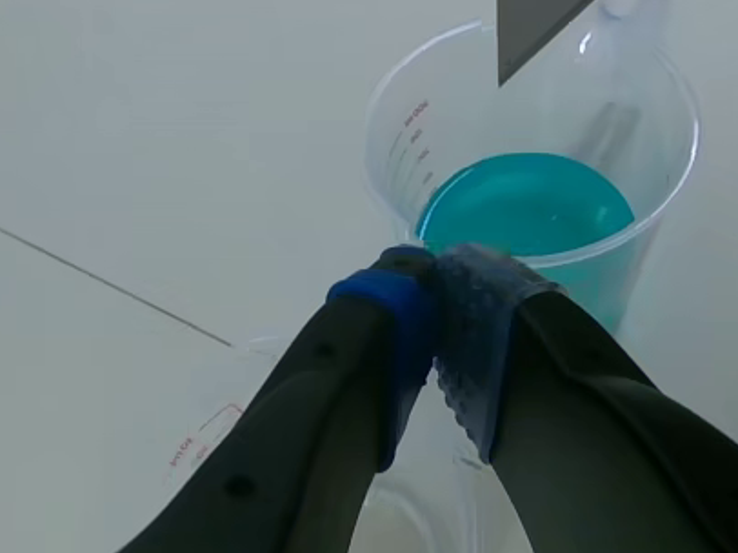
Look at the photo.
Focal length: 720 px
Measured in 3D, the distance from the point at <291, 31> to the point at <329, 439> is 33.8 cm.
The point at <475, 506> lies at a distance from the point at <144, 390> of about 14.3 cm.
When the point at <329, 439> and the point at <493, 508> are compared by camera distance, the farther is the point at <493, 508>.
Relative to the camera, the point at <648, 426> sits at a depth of 7.6 cm.
